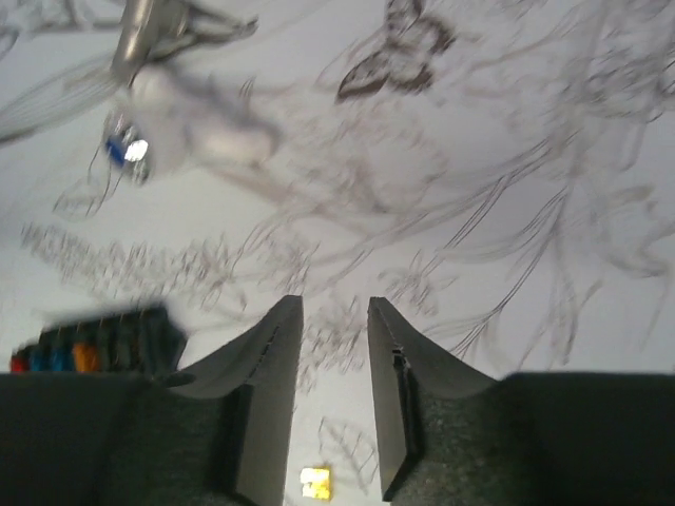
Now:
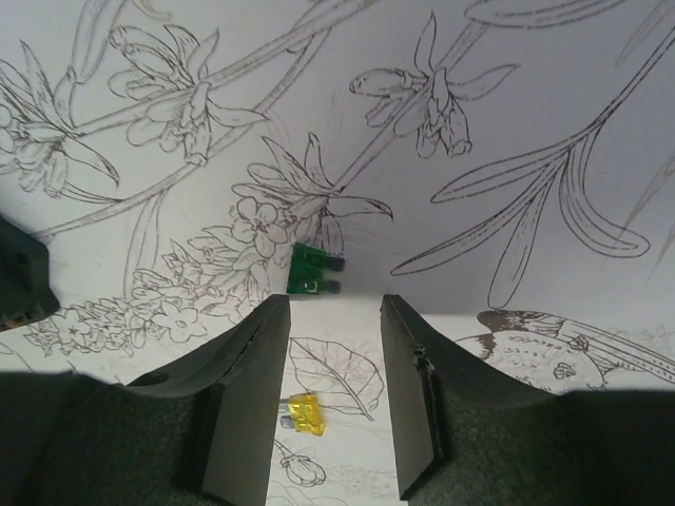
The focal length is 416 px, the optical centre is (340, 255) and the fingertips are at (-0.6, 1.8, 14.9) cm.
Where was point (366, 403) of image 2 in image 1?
[364, 478]
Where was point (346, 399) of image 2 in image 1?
[351, 473]
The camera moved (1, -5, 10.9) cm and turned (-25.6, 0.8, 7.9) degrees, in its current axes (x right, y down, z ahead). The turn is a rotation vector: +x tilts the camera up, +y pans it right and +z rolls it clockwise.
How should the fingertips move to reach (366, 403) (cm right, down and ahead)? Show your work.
Same point in image 1: (364, 478)
Lens distortion: small
Without the rotation = (364, 478) rotated by (25.6, -0.8, -7.9) degrees = (371, 270)
Shift in y = 270 - 403 = -133 px
Pixels from centre = 270 - 255 = 15 px
Depth = (focal length · move down - pixels from centre · move ahead) / shift = (416 · (-5) - 15 · 10.9) / (-133) = (-2080 - 163.5) / (-133) = -2243.5 / (-133) = 16.9 cm
Right of the camera = (x - centre x) · depth / focal length = (366 - 340) · 16.9 / 416 = 1.1 cm
Down from the camera = (y - centre y) · depth / focal length = (403 - 255) · 16.9 / 416 = 6.0 cm
Offset = (right, down, depth) - fingertips = (1.1, 6.0, 16.9) - (-0.6, 1.8, 14.9) = (1.7, 4.2, 2.0) cm
Would the fingertips close on that exact spot? no
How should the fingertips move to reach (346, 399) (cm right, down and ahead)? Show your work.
Same point in image 1: (351, 473)
Lens distortion: small
Without the rotation = (351, 473) rotated by (25.6, -0.8, -7.9) degrees = (359, 268)
Shift in y = 268 - 399 = -131 px
Pixels from centre = 268 - 255 = 13 px
Depth = (focal length · move down - pixels from centre · move ahead) / shift = (416 · (-5) - 13 · 10.9) / (-131) = (-2080 - 141.7) / (-131) = -2221.7 / (-131) = 17.0 cm
Right of the camera = (x - centre x) · depth / focal length = (346 - 340) · 17.0 / 416 = 0.2 cm
Down from the camera = (y - centre y) · depth / focal length = (399 - 255) · 17.0 / 416 = 5.9 cm
Offset = (right, down, depth) - fingertips = (0.2, 5.9, 17.0) - (-0.6, 1.8, 14.9) = (0.8, 4.1, 2.1) cm
Would the fingertips close on that exact spot? no
